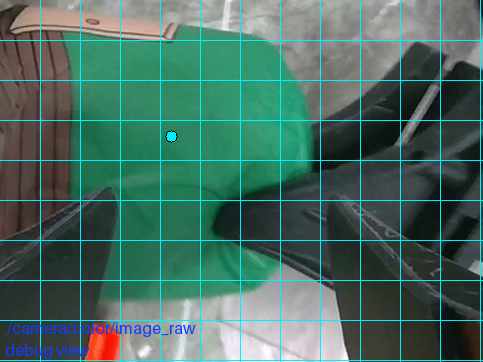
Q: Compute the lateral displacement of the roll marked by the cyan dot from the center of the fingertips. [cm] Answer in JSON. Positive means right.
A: {"right_cm": -1.8}
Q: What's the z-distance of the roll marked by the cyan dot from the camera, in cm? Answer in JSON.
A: {"estimate_cm": 17.1}
